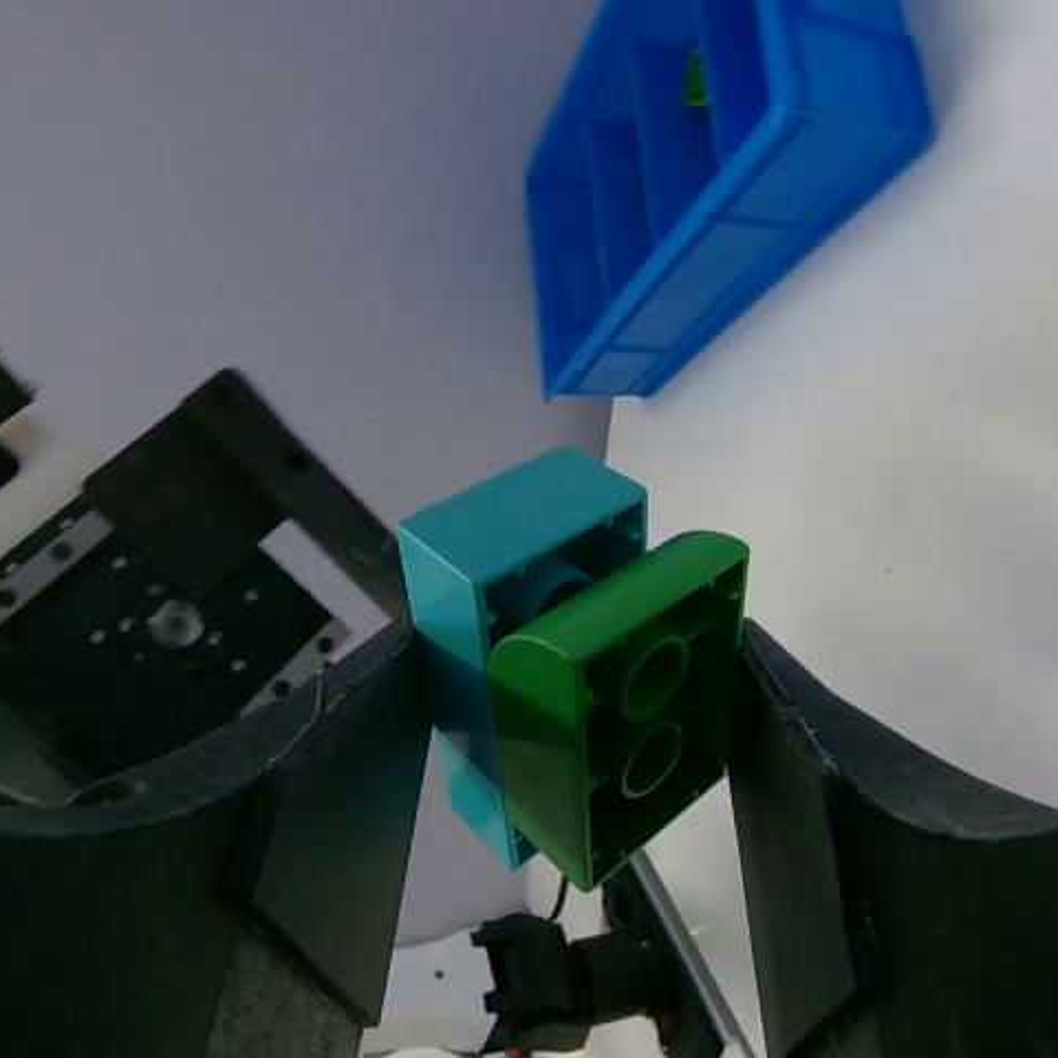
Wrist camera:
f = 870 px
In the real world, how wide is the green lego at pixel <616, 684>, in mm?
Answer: 45 mm
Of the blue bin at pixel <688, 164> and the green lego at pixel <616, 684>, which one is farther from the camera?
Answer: The blue bin
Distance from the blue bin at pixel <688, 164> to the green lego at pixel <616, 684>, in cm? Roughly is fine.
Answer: 50 cm
